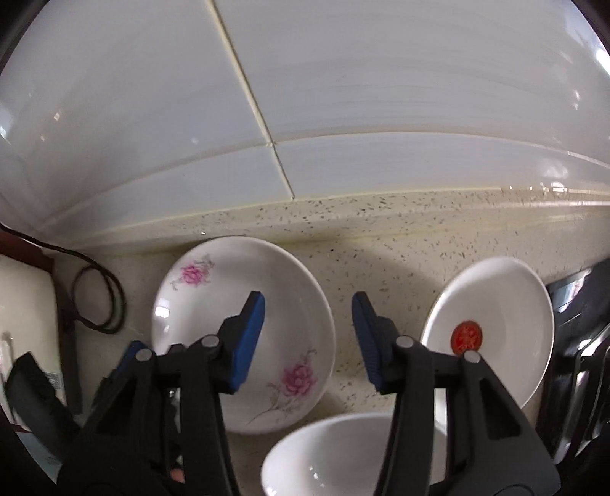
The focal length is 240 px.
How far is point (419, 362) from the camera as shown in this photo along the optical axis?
6.2 cm

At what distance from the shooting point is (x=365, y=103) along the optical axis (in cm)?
9.5

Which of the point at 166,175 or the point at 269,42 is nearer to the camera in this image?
the point at 269,42

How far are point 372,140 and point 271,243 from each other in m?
0.10

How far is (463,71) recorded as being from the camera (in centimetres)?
6.8

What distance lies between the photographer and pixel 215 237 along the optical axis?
169 millimetres

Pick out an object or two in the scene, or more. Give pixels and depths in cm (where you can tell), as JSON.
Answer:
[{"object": "cream appliance", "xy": [22, 335]}, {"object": "plain white bowl", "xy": [335, 453]}, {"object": "tiled wall", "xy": [343, 115], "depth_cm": 10.3}]

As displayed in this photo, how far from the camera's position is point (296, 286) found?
14.9 centimetres

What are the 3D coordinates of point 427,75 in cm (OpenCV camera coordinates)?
(5.3, -7.3, 7.5)

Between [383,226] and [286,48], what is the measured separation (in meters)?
0.12

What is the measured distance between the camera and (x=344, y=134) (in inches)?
4.52

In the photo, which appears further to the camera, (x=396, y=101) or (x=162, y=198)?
(x=162, y=198)

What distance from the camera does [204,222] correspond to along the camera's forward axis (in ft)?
0.56

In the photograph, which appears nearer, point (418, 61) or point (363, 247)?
point (418, 61)

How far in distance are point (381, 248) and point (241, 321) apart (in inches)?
4.09

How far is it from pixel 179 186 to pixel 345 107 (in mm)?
125

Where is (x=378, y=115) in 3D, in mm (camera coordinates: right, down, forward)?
(35, -63, 102)

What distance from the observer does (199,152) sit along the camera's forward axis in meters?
0.12
